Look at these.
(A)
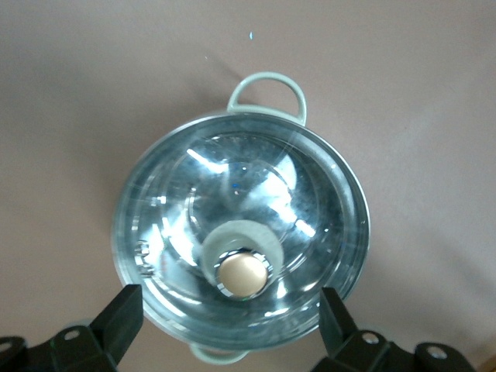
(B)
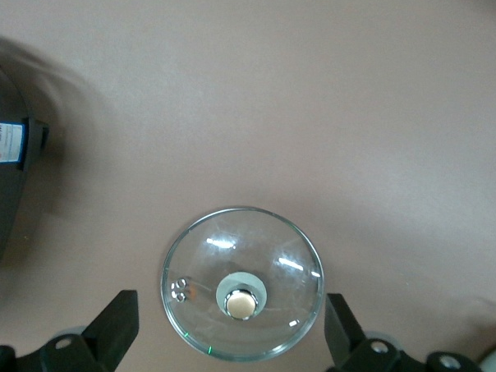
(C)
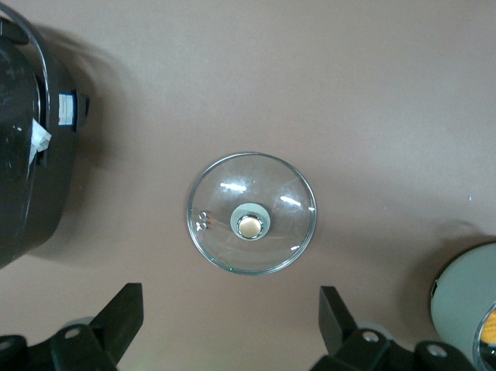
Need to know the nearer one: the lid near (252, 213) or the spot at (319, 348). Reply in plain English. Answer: The lid near (252, 213) is nearer the lens.
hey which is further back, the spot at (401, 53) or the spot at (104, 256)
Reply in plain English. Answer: It's the spot at (104, 256).
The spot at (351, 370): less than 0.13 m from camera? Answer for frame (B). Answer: yes
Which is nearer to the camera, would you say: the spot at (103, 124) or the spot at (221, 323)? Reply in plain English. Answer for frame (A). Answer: Pretty sure it's the spot at (221, 323).
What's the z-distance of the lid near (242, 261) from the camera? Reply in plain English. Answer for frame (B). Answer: The depth is 0.470 m.
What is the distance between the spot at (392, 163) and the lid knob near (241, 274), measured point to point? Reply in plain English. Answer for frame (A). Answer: Approximately 0.291 m.
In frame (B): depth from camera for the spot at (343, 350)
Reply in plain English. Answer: I'd estimate 0.119 m.
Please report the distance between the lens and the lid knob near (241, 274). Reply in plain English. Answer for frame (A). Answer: Maybe 0.219 m.
